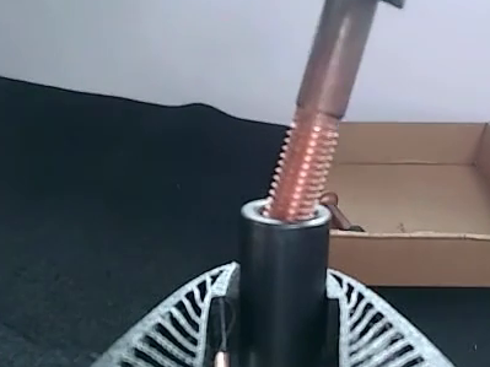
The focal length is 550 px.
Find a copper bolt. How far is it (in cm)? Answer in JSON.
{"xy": [330, 97], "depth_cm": 11.1}
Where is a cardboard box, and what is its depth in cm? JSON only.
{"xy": [451, 210], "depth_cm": 40.8}
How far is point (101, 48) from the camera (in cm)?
55.0
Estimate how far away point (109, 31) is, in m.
0.538
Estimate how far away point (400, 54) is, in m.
0.454
